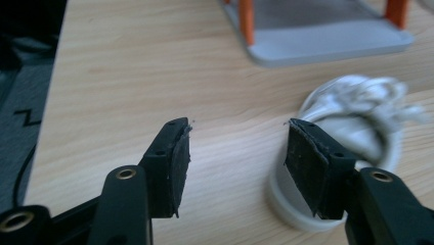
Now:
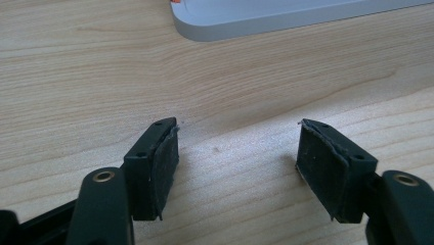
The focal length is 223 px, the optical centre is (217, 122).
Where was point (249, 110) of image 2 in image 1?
[299, 103]
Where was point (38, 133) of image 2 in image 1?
[191, 110]
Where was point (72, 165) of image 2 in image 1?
[215, 125]
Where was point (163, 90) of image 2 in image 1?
[251, 92]
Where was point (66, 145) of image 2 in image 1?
[208, 116]
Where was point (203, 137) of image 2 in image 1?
[278, 115]
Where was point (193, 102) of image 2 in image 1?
[269, 98]
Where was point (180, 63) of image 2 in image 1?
[257, 79]
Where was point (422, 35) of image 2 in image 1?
[385, 69]
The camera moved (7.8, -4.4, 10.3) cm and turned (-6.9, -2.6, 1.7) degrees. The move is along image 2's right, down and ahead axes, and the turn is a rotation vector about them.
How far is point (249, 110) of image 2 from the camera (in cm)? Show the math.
Match in image 1: (299, 103)
Lens distortion: small
With the camera's turn undone = (299, 103) rotated by (6.9, 2.6, -1.7) degrees = (311, 72)
Disparity in x = 311 - 249 = 62 px
Pixels from centre = 311 - 217 = 94 px
Depth = (focal length × move right - pixels from centre × move ahead) / disparity = (223 × 7.8 - 94 × 10.3) / 62 = (1739.4 - 968.2) / 62 = 771.2 / 62 = 12.4 cm
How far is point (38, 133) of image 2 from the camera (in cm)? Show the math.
Match in image 1: (191, 110)
Lens distortion: small
With the camera's turn undone = (191, 110) rotated by (6.9, 2.6, -1.7) degrees = (200, 84)
Disparity in x = 200 - 38 = 162 px
Pixels from centre = 200 - 217 = -17 px
Depth = (focal length × move right - pixels from centre × move ahead) / disparity = (223 × 7.8 - (-17) × 10.3) / 162 = (1739.4 - (-175.1)) / 162 = 1914.5 / 162 = 11.8 cm
